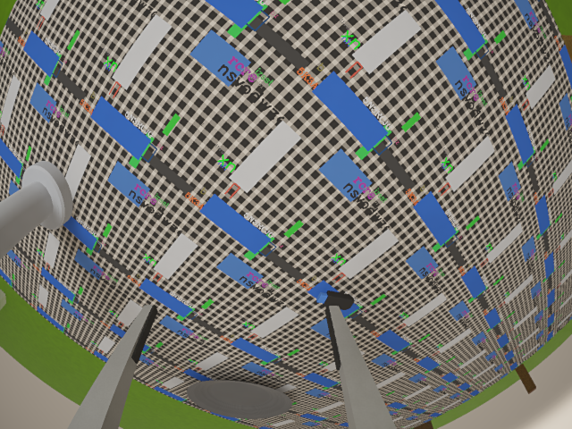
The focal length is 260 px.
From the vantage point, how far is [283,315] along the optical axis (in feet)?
1.100

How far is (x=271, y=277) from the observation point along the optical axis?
0.304m

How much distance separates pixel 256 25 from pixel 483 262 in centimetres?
40.8

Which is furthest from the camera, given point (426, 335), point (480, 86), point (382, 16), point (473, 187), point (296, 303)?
point (426, 335)

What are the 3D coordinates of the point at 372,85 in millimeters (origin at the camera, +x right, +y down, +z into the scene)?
(77, -116, 209)

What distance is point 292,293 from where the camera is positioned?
1.040ft

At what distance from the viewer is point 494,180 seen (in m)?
0.249

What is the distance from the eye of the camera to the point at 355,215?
269 millimetres

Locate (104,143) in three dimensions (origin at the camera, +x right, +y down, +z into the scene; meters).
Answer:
(-0.191, -0.075, 0.225)

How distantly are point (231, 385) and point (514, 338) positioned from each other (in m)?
0.680

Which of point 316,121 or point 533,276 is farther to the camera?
point 533,276

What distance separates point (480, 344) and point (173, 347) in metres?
0.619

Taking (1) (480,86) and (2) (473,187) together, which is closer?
(1) (480,86)

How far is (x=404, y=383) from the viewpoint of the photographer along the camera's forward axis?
0.464 metres

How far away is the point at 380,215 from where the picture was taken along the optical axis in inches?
10.59

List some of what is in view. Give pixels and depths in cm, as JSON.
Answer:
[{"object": "plate", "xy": [239, 399], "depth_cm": 46.2}, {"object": "plug", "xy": [335, 299], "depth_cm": 30.9}]

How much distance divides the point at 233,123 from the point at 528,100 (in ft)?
1.133

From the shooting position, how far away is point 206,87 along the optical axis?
20.8 centimetres
